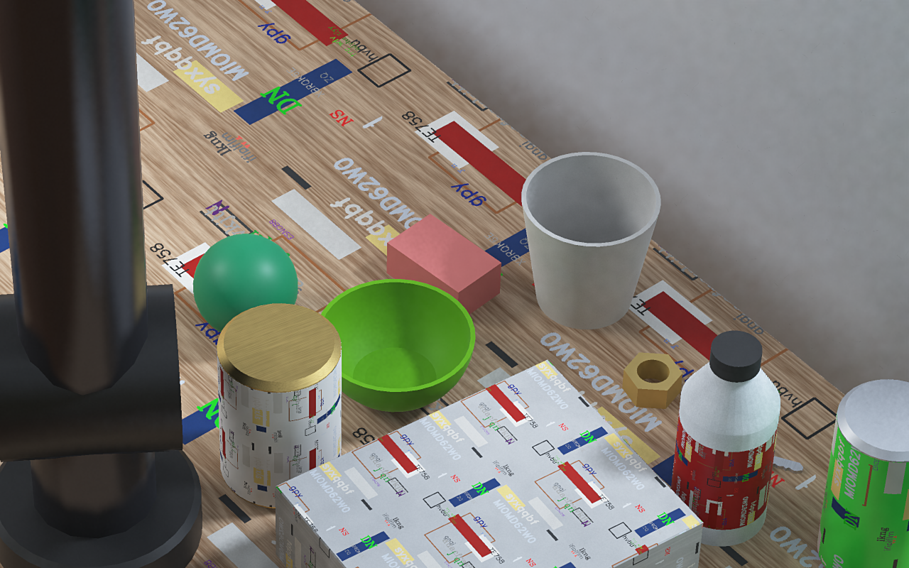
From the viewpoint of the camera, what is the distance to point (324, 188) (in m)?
2.29

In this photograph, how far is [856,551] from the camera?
79.75 inches

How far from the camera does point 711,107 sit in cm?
236.1

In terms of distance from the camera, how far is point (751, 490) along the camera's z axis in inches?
80.52

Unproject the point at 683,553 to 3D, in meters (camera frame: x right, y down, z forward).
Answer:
(0.135, 0.158, 2.013)

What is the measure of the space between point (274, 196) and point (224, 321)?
0.16m

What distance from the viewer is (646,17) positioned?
7.794ft

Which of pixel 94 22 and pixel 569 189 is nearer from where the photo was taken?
pixel 94 22

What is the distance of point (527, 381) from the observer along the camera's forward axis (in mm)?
2083

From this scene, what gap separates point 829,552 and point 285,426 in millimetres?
333

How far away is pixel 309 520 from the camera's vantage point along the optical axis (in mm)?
1997

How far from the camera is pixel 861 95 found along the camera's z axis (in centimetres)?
222.1

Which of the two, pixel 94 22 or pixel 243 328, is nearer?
pixel 94 22

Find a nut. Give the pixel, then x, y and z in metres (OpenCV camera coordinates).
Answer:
(654, 370), at (0.127, 0.055, 2.169)

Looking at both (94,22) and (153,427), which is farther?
(153,427)

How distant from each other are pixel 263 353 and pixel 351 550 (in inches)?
5.23

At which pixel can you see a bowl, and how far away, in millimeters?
[400,343], 2182 millimeters

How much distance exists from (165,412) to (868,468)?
1.330ft

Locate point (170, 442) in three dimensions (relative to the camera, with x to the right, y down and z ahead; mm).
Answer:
(-162, 91, 1957)
